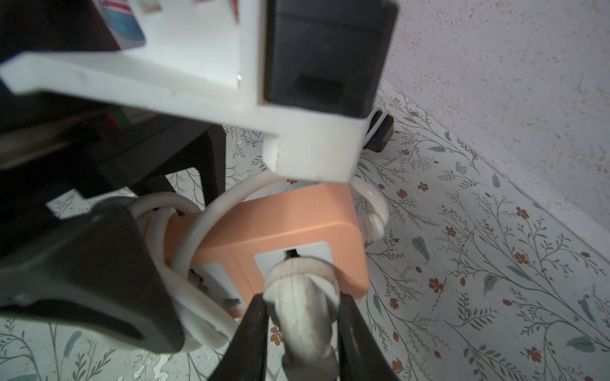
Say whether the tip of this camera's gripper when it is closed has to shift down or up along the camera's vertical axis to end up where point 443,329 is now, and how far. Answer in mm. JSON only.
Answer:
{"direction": "down", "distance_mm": 102}

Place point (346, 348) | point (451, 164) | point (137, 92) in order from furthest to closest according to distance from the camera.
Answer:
1. point (451, 164)
2. point (346, 348)
3. point (137, 92)

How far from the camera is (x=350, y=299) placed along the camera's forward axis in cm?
8.9

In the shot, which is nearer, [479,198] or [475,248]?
[475,248]

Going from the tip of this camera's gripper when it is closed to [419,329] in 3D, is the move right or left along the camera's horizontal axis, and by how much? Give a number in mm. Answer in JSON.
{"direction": "right", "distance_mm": 132}

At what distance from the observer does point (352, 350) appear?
68mm

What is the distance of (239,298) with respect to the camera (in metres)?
0.104

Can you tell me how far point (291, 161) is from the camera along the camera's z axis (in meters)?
0.061

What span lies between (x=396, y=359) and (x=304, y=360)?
0.723 feet

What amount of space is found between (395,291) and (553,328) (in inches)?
7.11

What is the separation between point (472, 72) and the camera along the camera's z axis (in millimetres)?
384

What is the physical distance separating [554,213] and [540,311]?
18.6cm

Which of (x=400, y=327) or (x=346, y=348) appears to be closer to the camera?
(x=346, y=348)

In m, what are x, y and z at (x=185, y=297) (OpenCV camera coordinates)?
(-0.049, 0.043, 0.089)

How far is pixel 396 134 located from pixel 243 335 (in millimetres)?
421

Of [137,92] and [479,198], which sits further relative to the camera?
[479,198]

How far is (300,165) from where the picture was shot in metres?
0.061

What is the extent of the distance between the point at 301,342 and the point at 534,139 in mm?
482

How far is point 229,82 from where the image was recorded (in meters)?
0.054

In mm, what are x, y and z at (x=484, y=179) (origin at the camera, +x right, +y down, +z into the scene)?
(308, -11, 359)

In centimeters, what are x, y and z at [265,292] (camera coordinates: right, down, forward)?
(-1.5, 4.0, 8.6)

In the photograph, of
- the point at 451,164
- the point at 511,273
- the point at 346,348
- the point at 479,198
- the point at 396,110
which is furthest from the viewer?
the point at 396,110

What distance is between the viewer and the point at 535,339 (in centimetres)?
24.1

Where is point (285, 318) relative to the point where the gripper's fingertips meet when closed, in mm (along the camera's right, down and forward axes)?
(-7, -6, -19)

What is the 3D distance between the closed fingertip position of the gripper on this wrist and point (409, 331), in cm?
21.5

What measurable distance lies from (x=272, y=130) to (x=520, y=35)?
1.533 ft

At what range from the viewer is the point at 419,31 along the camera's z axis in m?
0.437
